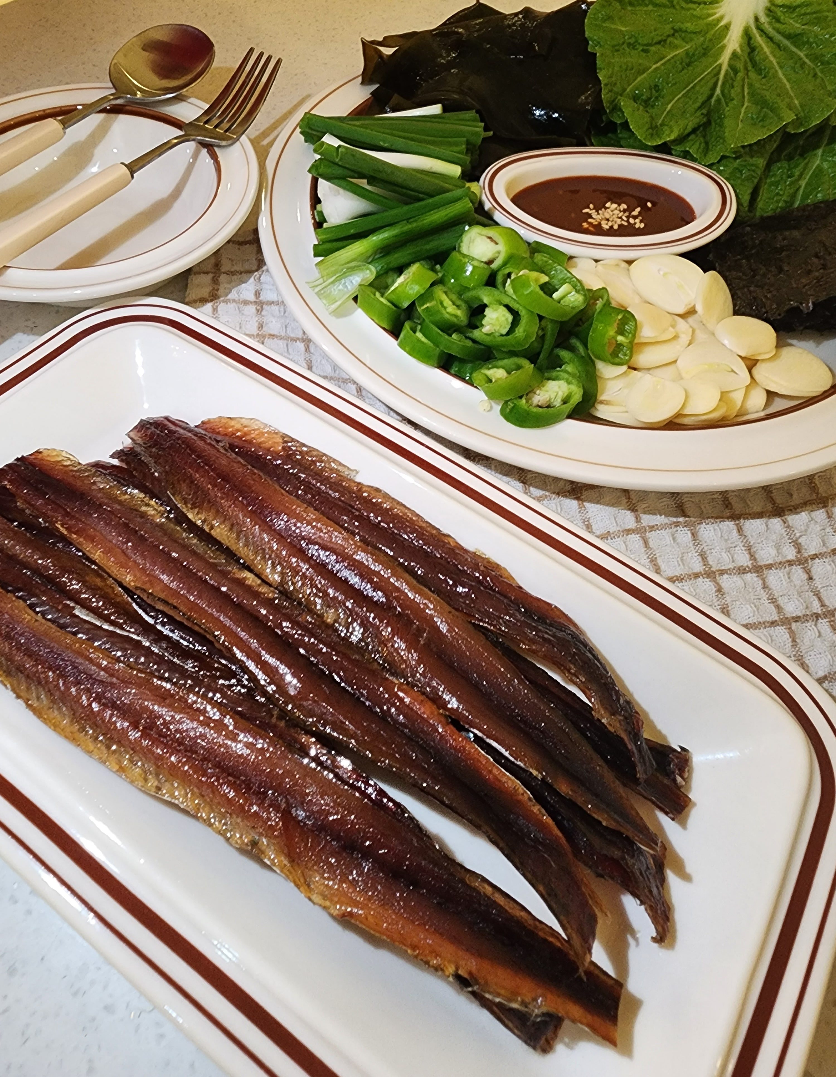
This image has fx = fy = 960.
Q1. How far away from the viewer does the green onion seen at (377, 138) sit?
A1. about 38.0 centimetres

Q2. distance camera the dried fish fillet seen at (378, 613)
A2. about 24.4 centimetres

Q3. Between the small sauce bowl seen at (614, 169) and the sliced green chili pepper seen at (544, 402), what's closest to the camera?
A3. the sliced green chili pepper

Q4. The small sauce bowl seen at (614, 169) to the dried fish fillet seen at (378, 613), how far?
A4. about 27.1 centimetres

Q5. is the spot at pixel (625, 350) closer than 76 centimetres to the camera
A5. yes

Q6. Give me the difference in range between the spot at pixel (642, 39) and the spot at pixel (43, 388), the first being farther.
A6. about 12.8 centimetres

